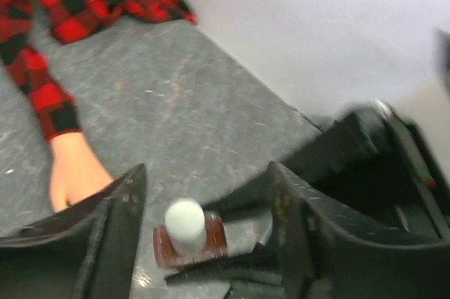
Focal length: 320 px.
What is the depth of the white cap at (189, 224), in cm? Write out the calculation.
Actual size ≈ 1.5 cm
Edges: (167, 230), (205, 221)
Size in the image = √((205 - 167)² + (230 - 221)²) = 39 px
Depth = focal length · actual size / size in the image = 320 · 1.5 / 39 = 12.3 cm
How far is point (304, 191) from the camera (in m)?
0.107
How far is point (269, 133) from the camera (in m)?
0.664
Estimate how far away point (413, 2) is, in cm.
53.4
